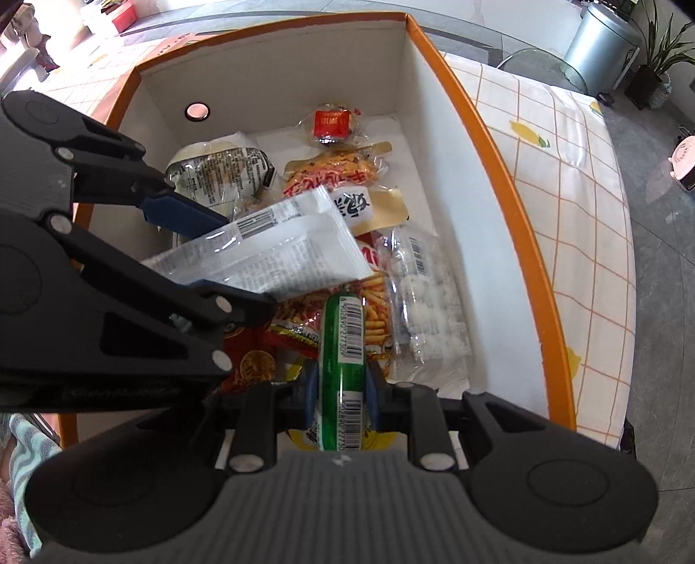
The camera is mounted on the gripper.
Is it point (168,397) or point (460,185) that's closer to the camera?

Point (168,397).

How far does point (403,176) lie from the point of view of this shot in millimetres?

254 millimetres.

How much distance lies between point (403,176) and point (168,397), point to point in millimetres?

237 millimetres.

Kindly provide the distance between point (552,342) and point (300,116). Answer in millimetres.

265 millimetres.

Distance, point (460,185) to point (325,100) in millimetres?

154 millimetres.

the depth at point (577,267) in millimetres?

230 millimetres.

